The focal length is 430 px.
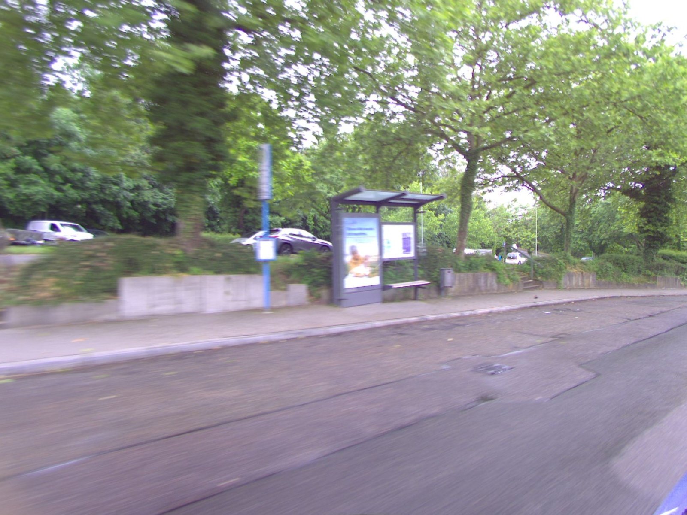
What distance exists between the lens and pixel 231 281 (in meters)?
9.31

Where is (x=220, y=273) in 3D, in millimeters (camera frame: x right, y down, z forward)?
(-2579, 321, 9160)

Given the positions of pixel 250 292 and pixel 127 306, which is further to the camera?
pixel 250 292

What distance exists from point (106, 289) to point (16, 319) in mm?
1336

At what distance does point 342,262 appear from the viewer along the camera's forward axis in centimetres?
1058

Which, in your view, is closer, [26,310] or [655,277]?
[26,310]

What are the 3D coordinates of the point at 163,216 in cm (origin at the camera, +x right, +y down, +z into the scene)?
(-1718, -374, 4183)

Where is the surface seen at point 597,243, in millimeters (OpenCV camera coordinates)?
(41295, -2232, 67124)

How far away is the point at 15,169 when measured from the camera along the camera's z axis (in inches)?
1173

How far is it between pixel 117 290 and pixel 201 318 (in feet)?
5.16

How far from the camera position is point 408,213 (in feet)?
203

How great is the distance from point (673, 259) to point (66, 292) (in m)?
34.6

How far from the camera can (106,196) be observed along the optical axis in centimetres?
3237

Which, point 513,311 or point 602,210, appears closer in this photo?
point 513,311

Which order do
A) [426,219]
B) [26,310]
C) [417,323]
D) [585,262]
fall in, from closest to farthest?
[26,310], [417,323], [585,262], [426,219]

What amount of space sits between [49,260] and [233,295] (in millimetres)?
3329

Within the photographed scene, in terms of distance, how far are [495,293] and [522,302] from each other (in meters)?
1.97

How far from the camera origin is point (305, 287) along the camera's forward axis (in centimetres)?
1045

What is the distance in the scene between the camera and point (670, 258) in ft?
85.0

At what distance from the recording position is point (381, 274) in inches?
455

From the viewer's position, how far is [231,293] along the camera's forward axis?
931 cm

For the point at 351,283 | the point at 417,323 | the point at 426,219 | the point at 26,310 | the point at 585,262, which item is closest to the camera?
the point at 26,310

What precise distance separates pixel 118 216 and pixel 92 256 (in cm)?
3233
